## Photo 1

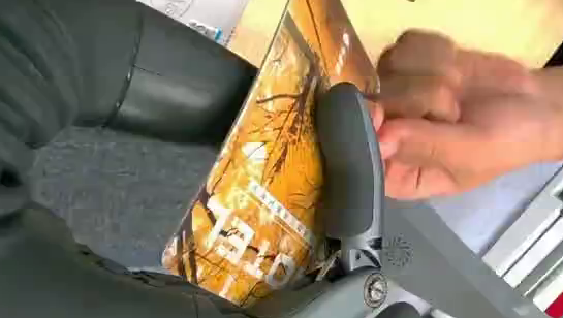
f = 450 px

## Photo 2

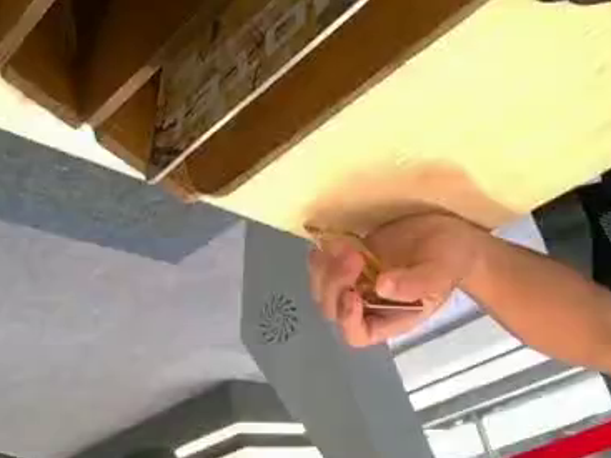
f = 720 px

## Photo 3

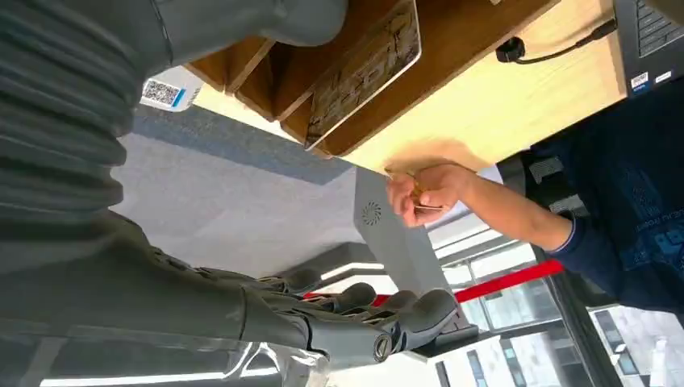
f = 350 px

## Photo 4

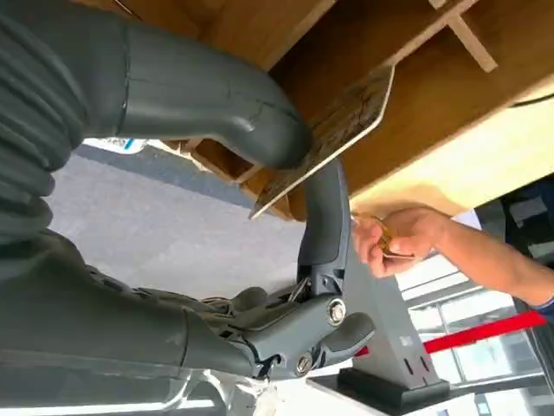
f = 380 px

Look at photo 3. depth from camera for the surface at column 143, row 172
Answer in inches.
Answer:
67.2
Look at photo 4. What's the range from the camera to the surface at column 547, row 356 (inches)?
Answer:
109.0
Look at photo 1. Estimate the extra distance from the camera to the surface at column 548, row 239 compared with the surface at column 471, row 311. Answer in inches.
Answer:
94.8
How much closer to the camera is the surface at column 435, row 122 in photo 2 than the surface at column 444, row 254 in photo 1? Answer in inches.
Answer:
30.1
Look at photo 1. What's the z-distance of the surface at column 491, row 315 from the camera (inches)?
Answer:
42.6
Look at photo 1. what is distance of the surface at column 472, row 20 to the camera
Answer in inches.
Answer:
18.2
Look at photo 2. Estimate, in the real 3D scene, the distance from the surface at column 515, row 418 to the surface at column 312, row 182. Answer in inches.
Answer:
187.3
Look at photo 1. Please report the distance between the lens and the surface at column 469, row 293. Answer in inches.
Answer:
44.6
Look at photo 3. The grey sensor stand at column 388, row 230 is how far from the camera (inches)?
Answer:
50.8
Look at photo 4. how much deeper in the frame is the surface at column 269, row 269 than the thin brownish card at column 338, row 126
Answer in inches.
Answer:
112.9
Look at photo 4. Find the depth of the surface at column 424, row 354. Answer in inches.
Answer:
46.4
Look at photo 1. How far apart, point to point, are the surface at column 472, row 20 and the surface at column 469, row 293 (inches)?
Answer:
35.1
